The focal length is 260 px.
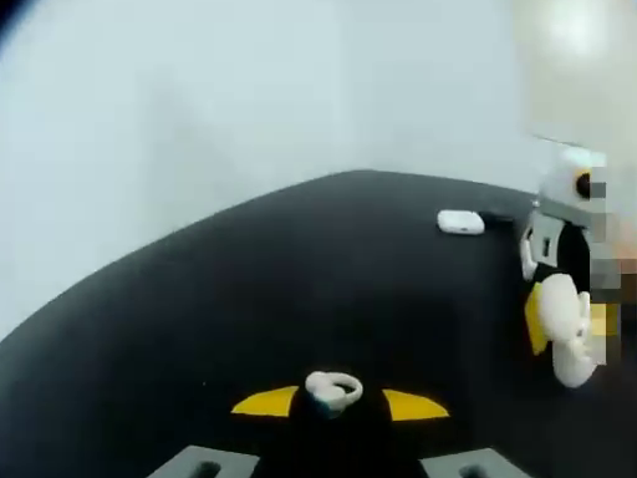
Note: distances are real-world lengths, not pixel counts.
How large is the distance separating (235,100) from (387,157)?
0.46 metres

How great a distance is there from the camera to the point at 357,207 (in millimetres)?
417

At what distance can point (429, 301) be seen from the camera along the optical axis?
18.0 cm

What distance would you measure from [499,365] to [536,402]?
35 mm

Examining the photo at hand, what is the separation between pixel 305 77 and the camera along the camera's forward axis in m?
0.60

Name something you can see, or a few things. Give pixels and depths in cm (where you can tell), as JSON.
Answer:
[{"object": "black table", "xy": [222, 299], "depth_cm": 21.7}, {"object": "white earphone", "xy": [334, 391]}, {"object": "closed white case", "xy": [459, 222], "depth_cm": 28.5}]

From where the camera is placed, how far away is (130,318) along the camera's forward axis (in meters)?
0.20

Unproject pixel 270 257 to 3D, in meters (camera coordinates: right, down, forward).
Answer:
(-0.052, 0.019, 0.283)

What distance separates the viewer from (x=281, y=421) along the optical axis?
2.94 inches

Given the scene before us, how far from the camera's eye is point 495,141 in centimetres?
51.9

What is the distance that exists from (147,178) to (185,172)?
0.265 ft

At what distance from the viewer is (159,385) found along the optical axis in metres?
0.13

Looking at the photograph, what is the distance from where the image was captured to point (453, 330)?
0.483 feet

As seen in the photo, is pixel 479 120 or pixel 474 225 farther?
pixel 479 120

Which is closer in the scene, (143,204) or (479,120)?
(143,204)

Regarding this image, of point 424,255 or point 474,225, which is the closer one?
point 424,255

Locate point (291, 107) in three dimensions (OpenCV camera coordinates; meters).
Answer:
(-0.072, -0.331, 0.603)

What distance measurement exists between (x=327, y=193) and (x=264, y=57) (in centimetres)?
36.7
